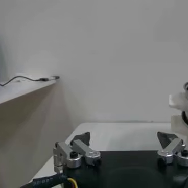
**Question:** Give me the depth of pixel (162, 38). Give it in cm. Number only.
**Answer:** 60.9

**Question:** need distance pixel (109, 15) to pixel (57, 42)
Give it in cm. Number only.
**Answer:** 25.6

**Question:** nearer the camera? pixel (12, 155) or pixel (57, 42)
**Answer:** pixel (57, 42)

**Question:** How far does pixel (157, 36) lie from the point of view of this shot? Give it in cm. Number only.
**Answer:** 61.3

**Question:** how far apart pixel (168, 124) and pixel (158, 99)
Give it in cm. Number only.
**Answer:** 11.2

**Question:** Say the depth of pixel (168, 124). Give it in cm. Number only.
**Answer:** 66.3

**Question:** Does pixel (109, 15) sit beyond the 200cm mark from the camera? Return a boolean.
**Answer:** False

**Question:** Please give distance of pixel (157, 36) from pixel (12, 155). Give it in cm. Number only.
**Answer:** 101.1

